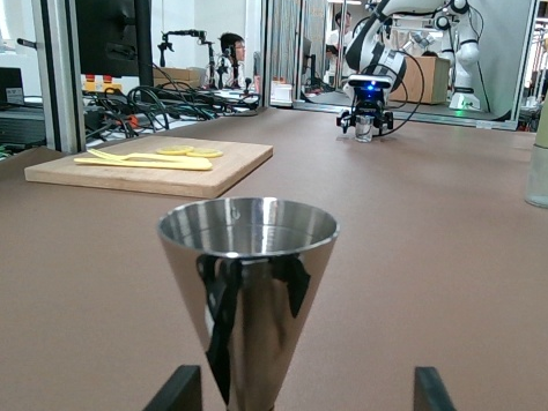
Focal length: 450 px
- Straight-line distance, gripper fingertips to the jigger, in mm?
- 84 millimetres
